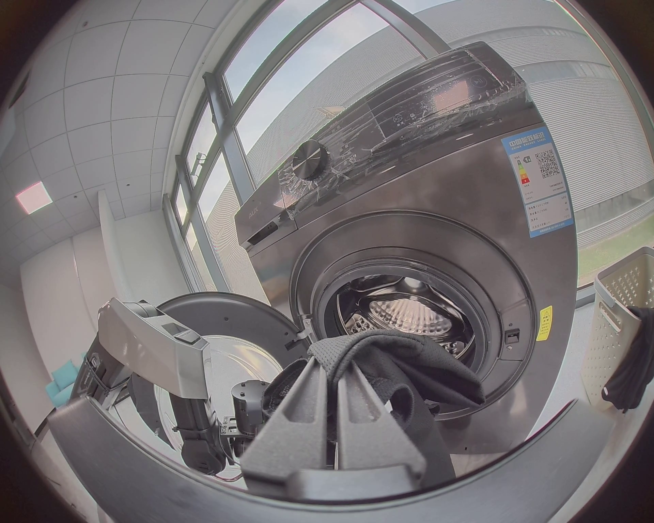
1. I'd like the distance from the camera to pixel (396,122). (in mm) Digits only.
164
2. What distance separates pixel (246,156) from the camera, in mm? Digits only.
1341
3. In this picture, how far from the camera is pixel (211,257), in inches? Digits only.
89.1
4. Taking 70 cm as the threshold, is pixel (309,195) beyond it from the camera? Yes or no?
no
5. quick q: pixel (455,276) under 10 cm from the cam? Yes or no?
no
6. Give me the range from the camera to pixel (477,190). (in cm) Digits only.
14.8
